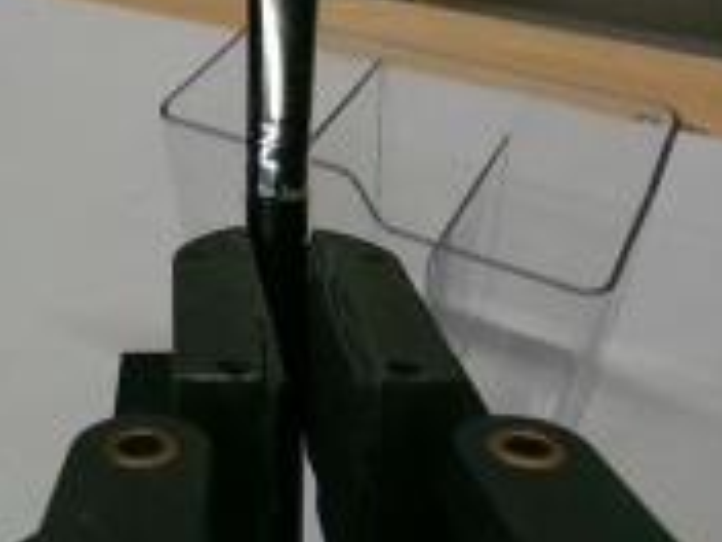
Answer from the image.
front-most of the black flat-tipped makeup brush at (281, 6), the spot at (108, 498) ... the spot at (108, 498)
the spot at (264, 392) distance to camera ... 7.7 cm
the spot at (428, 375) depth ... 7.8 cm
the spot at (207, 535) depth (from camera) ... 6.2 cm
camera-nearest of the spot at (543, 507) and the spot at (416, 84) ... the spot at (543, 507)
